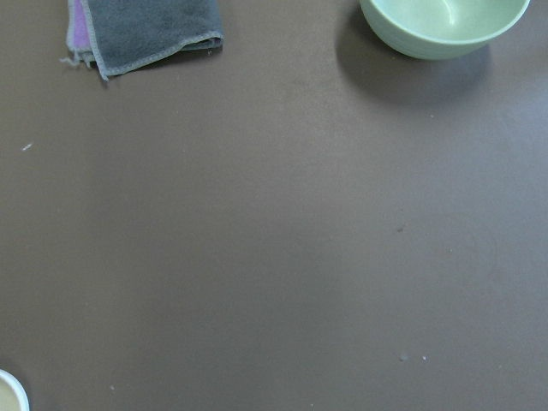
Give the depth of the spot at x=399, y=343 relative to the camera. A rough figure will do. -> 11in
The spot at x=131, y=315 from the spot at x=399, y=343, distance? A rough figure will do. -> 8in
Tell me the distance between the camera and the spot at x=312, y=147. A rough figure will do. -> 13in
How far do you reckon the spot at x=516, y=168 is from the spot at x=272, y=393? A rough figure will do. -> 10in
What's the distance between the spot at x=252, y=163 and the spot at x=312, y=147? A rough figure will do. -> 2in
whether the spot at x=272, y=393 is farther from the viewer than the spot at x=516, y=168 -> Nope
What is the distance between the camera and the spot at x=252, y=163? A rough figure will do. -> 13in
